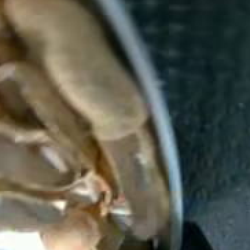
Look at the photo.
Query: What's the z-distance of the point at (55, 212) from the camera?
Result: around 94 mm
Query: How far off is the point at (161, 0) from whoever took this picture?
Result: around 81 mm
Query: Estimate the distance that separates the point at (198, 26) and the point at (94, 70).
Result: around 21 mm
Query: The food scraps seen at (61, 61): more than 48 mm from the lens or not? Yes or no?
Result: yes
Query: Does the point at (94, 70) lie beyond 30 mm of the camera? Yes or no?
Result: yes
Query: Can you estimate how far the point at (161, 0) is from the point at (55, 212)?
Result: around 47 mm
